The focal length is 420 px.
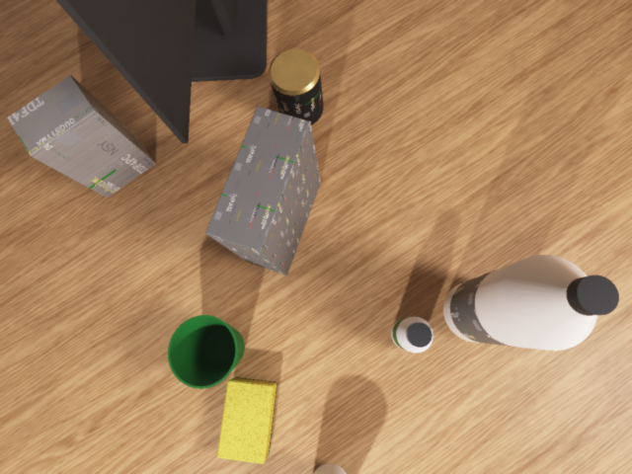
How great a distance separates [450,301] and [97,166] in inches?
21.39

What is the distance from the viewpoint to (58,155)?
554mm

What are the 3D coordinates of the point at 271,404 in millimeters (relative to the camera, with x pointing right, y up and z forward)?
(-61, -229, 576)

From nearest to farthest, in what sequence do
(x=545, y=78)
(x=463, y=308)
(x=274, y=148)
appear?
1. (x=274, y=148)
2. (x=463, y=308)
3. (x=545, y=78)

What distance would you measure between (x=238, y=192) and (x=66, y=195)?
0.410m

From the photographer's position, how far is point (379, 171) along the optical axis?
2.208ft

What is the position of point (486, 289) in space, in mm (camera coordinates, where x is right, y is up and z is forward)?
(177, -55, 439)

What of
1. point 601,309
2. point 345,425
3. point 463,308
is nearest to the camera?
point 601,309

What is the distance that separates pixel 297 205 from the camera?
55.4 cm

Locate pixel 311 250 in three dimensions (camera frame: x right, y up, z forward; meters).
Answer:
(-0.007, -0.021, 0.653)

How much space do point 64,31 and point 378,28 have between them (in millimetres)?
570

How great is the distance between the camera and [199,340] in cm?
61.3

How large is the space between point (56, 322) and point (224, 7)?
56.2 cm

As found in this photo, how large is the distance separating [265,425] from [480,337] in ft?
1.000

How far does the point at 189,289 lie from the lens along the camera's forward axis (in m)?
0.653

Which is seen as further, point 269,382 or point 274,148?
point 269,382

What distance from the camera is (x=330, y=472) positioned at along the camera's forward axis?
528 millimetres

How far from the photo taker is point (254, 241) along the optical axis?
1.468ft

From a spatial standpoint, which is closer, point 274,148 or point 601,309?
point 601,309

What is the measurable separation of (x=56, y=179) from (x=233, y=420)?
49.3cm

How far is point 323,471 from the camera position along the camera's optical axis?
1.760ft

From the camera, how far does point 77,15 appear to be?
33.4 centimetres
